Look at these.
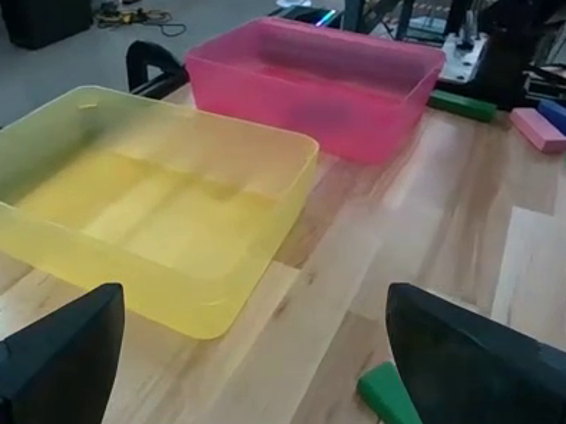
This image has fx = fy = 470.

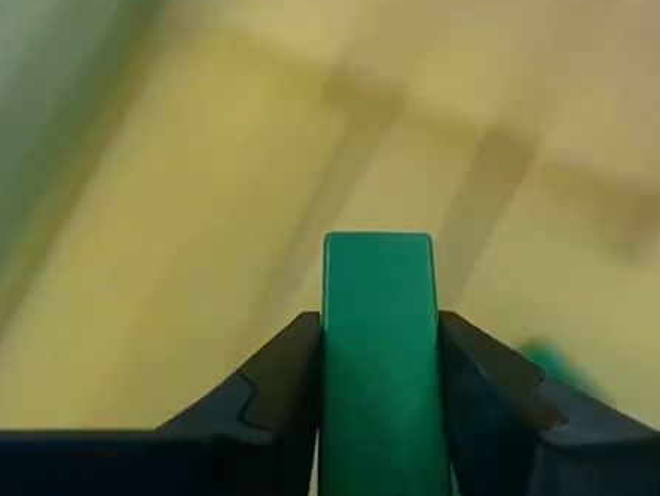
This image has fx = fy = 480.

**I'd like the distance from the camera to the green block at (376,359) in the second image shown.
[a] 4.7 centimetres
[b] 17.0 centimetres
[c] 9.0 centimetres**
c

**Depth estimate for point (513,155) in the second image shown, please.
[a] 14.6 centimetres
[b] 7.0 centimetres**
a

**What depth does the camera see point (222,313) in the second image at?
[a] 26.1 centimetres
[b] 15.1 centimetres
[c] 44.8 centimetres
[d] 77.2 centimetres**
b

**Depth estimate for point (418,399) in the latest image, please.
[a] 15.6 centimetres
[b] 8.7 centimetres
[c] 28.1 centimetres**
b

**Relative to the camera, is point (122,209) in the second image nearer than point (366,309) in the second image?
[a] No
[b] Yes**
a

